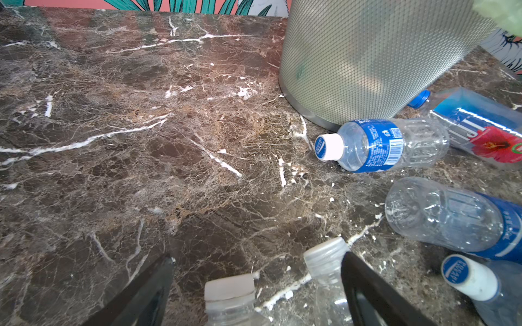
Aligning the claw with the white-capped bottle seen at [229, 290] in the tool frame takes 1.9 centimeters to the left and 5.6 centimeters down.
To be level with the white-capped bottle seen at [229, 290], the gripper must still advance 1.9 centimeters.
